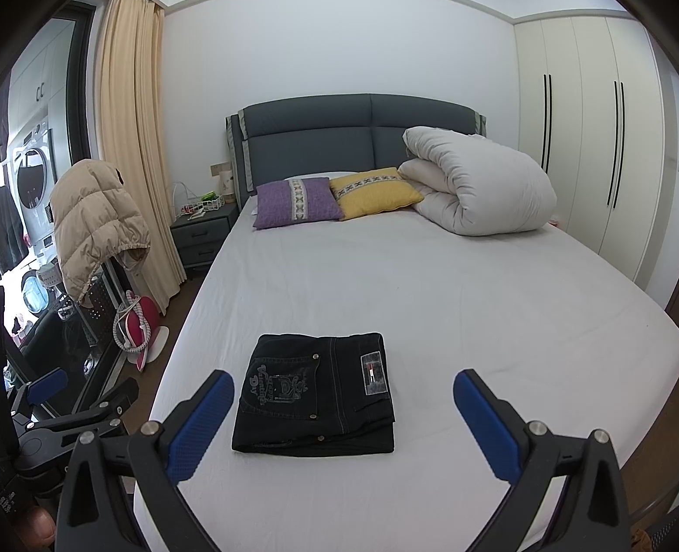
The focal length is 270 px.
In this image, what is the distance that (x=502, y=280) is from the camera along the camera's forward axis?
71.7 cm

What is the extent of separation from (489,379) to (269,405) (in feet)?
1.323

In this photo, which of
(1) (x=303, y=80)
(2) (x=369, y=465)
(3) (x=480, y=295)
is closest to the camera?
(2) (x=369, y=465)

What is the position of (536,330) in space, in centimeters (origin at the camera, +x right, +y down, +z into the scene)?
(48.1, 12.4, 52.0)

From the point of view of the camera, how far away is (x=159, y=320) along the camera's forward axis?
1.372 metres

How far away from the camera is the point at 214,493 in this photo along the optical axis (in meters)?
0.270

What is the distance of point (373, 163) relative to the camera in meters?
1.851

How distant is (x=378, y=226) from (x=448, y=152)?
0.434 m

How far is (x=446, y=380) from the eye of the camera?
1.463 ft

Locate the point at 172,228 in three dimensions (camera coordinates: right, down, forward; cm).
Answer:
(-118.8, -35.4, 164.5)

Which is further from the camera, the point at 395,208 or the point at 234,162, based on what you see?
the point at 234,162

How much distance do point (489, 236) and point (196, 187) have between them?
80.19 inches

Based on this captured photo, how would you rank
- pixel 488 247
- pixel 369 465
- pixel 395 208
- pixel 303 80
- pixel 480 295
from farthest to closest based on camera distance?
pixel 303 80 → pixel 395 208 → pixel 488 247 → pixel 480 295 → pixel 369 465

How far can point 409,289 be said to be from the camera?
705 millimetres

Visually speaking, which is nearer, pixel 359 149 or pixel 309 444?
pixel 309 444

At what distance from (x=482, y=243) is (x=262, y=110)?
164.0cm

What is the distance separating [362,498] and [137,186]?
179.4 centimetres

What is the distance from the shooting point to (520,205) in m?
0.902

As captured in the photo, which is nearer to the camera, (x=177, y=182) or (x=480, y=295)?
(x=480, y=295)

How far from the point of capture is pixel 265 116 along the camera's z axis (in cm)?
160.2

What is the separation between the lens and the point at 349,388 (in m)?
0.412

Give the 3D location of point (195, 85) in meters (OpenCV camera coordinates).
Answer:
(-1.080, -1.453, 1.427)

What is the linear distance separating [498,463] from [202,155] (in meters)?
2.249
